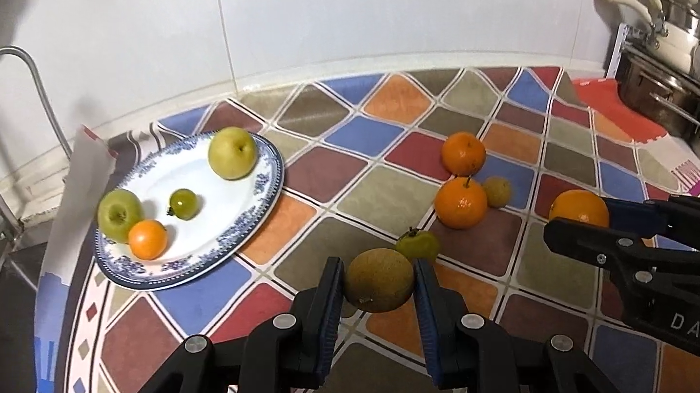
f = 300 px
If someone blew on the small orange @ x=463, y=156 from the side facing away from the middle of the photo, which way would it drift in the image, left or right? Answer: left
Suppose the image is mirrored across its horizontal midline. Is the small orange @ x=463, y=156 then left or right of centre? Answer: right
If this photo were flipped upside down, would the small green fruit @ x=418, y=244 appear above the small orange @ x=463, y=156? Answer: yes
